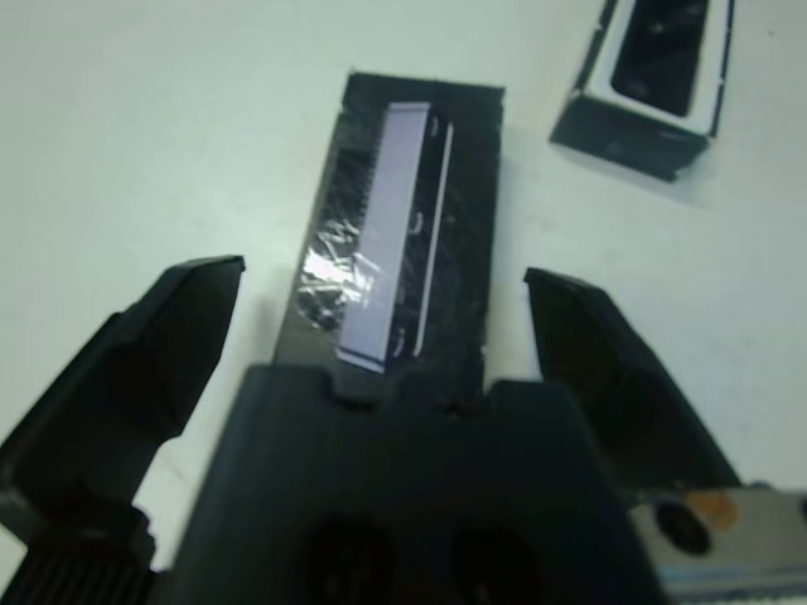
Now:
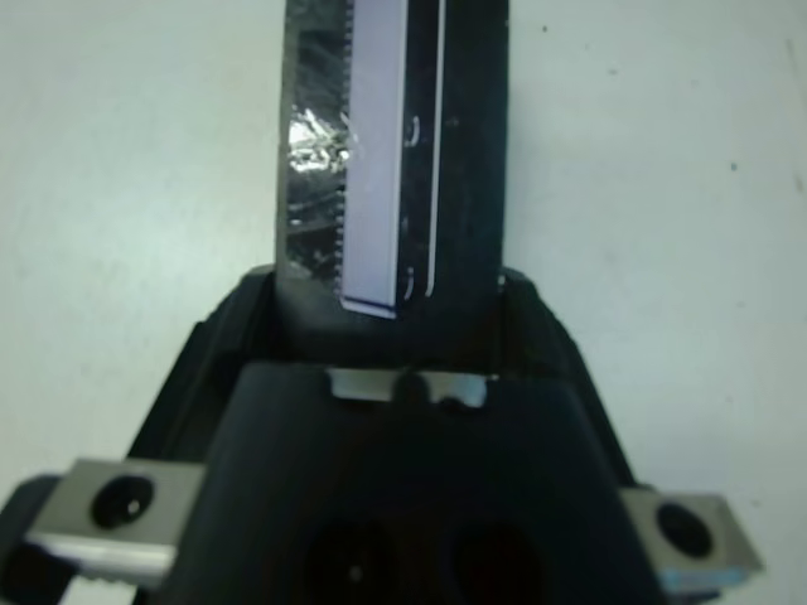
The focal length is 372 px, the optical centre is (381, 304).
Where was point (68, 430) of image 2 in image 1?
hidden
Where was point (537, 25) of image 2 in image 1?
[761, 44]
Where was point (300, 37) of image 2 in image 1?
moved
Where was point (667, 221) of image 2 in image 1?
out of view
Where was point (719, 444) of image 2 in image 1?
out of view
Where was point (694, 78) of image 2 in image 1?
out of view
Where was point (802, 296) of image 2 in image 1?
out of view
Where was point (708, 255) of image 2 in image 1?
out of view
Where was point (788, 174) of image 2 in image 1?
out of view
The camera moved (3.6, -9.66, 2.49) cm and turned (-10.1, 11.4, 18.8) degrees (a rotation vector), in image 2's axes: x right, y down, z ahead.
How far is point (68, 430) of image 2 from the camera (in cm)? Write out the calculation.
Match in image 1: hidden, so can't triangulate
Estimated depth ≈ 11.7 cm
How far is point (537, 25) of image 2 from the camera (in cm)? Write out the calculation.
Match in image 1: (761, 44)
Lens distortion: too large to triangulate
Estimated depth ≈ 14.6 cm
